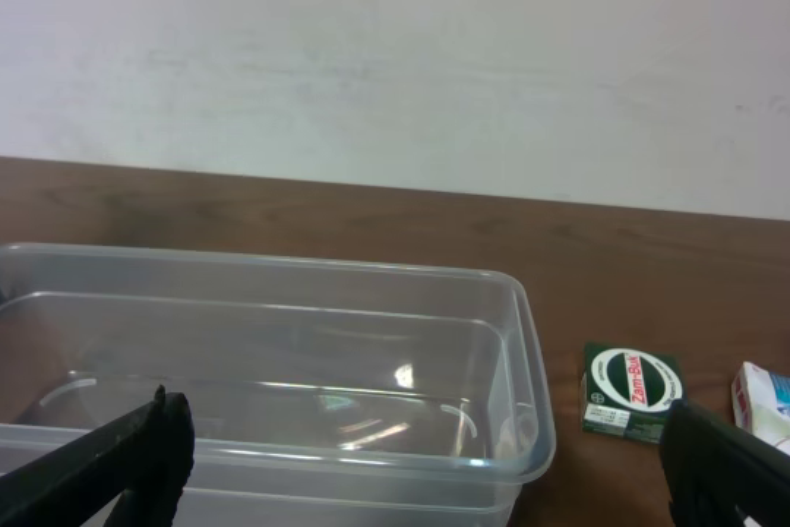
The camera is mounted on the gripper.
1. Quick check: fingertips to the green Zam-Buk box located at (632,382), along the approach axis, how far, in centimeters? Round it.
I'd say 17 cm.
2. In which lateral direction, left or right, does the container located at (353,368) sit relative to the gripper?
Going by the photo, left.
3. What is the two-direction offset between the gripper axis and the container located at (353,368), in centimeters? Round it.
To center the container located at (353,368) on the tool axis, the gripper moves 5 cm to the left and 12 cm down.
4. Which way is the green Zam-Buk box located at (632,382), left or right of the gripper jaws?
Right.
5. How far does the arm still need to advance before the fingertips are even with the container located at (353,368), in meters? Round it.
Approx. 0.18 m.
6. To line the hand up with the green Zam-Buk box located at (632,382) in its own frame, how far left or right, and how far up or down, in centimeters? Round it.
It's 13 cm to the right and 12 cm down in the gripper's frame.
